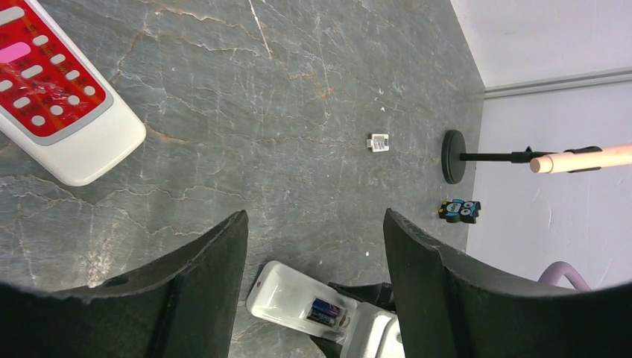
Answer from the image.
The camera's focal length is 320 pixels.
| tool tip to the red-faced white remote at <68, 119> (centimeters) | 14.3 |
